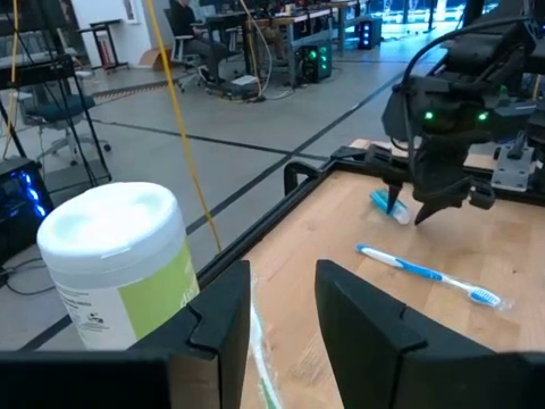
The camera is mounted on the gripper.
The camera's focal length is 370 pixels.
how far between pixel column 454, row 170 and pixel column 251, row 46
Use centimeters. 448.9 centimeters.
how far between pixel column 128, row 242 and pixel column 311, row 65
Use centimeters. 492.9 centimeters.
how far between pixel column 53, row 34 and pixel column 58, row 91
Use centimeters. 80.9 centimeters.
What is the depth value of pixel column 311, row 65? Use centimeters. 478.4 centimeters.
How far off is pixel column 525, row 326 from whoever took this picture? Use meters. 0.414 meters.
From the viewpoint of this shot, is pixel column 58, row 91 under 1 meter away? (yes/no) No.
